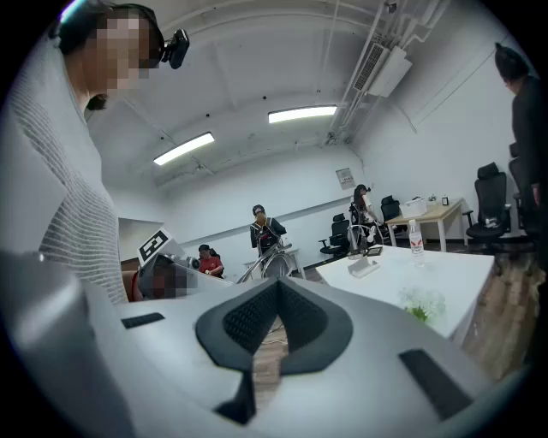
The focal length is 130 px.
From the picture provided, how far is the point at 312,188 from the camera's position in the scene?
318.5cm

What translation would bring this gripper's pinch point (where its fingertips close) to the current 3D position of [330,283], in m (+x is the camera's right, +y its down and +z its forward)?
(0.295, 0.325, 0.540)

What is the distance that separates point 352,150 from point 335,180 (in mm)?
1211

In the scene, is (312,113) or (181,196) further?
(181,196)

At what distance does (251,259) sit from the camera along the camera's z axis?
309.2 cm

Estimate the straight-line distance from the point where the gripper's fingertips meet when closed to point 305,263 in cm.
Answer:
323.0

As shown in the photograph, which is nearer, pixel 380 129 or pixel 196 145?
pixel 196 145

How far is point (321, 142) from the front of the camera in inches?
123.17

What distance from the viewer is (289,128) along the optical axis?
271.0 cm

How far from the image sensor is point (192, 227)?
3.139m

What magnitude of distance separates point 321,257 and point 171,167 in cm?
438.9

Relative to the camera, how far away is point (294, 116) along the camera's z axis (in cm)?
184.2

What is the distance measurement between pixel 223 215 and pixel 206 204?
0.578 metres

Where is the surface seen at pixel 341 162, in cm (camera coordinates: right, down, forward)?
(173.6, -147.5, 323.9)

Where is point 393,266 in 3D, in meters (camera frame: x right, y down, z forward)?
(0.628, 0.278, 0.545)

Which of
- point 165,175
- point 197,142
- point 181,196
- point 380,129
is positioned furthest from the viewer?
point 181,196

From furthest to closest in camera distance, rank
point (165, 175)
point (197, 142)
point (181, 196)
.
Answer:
point (181, 196), point (165, 175), point (197, 142)

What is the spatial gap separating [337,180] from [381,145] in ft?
4.466

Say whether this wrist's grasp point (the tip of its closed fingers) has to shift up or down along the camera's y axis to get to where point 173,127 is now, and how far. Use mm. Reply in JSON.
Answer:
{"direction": "up", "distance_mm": 1642}

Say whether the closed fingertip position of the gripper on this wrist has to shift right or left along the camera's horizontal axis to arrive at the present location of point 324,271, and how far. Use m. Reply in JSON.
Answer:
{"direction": "right", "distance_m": 0.334}

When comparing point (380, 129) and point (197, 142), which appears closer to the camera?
point (197, 142)

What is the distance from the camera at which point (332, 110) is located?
1806mm

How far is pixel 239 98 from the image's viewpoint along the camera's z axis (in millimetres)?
1708

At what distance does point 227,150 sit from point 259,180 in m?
1.098

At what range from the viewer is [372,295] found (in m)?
0.422

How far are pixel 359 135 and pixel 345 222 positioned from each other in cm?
241.4

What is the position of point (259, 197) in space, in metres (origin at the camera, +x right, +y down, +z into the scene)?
(-0.453, -0.457, 3.188)
